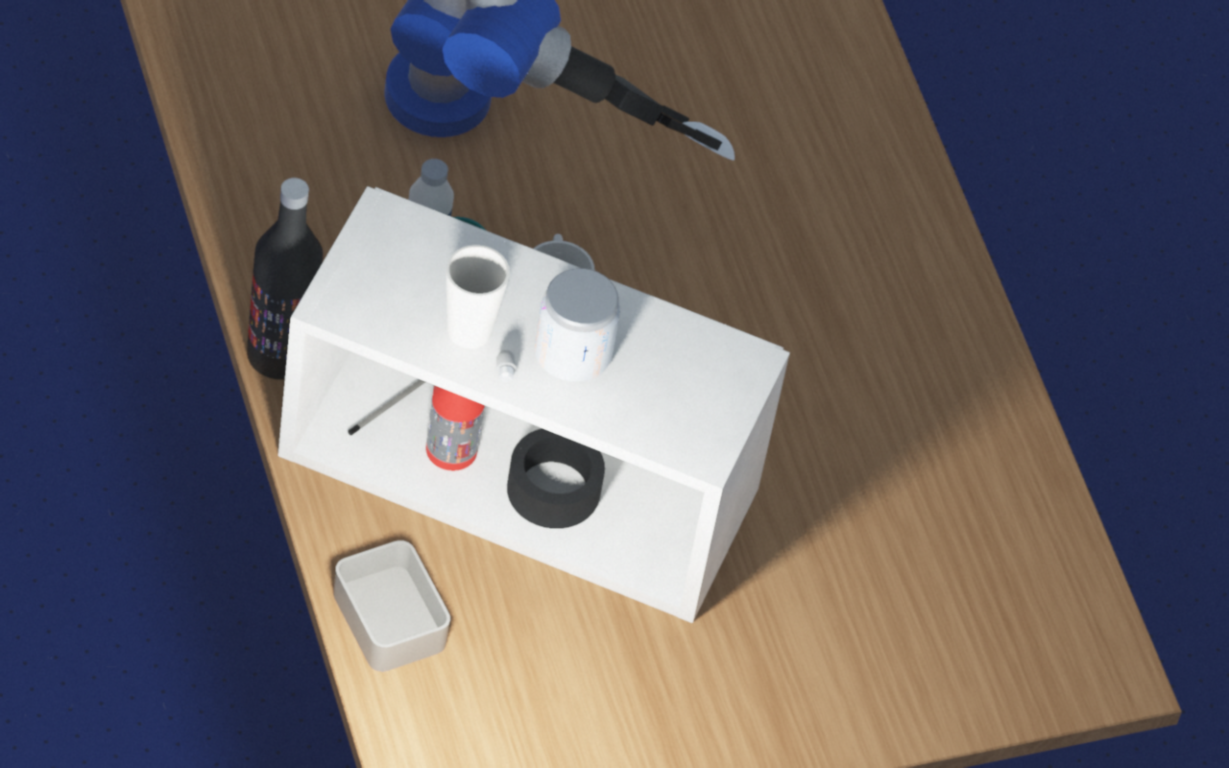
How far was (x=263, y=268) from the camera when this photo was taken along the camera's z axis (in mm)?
5401

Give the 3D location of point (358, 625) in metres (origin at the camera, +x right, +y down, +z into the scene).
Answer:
(-0.278, 0.263, 5.323)

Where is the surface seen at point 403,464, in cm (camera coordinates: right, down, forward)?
(-23.6, 9.0, 547.5)

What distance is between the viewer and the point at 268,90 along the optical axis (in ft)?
19.007

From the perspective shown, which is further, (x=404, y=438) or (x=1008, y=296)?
(x=1008, y=296)

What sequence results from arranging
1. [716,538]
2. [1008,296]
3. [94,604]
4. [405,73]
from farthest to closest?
[1008,296]
[94,604]
[405,73]
[716,538]

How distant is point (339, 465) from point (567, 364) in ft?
1.185

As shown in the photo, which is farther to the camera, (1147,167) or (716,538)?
(1147,167)

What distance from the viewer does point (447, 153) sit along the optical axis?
576.7 centimetres

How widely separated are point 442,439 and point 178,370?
48.41 inches

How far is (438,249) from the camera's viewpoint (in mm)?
5353

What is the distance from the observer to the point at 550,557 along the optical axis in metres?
5.425

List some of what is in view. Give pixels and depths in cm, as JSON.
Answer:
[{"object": "bottle", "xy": [280, 280], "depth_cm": 539.9}, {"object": "pencil", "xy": [385, 407], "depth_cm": 550.9}]

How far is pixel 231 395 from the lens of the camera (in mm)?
6579

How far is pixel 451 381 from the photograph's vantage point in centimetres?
525.0

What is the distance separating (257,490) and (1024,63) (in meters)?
1.359

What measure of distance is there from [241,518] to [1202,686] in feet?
4.232

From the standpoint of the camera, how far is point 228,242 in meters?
5.654
